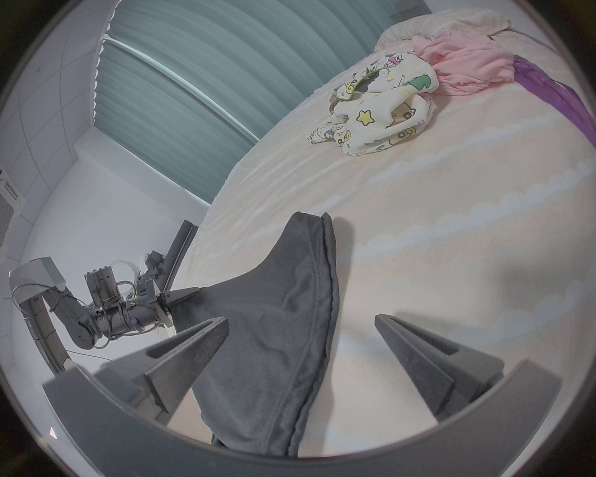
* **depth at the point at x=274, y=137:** 75.3cm
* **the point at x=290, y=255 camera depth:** 17.1cm
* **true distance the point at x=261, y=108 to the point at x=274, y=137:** 86.7cm
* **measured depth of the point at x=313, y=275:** 14.7cm
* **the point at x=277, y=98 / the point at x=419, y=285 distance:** 167.2cm
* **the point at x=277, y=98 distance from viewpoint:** 114.5cm
